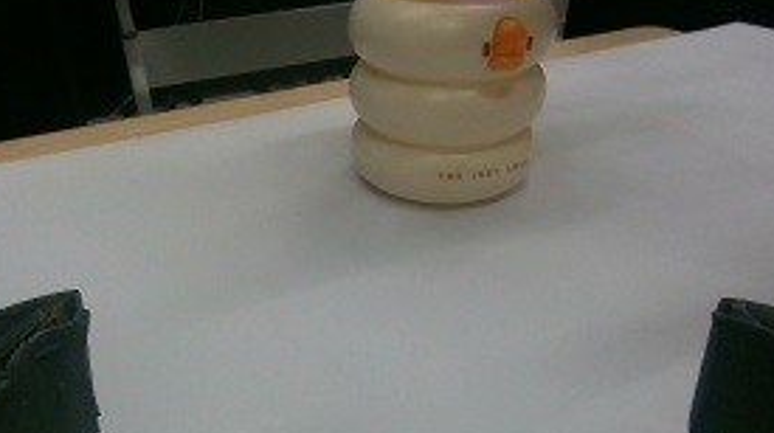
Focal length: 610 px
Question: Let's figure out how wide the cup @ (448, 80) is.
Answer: Approximately 10 cm.

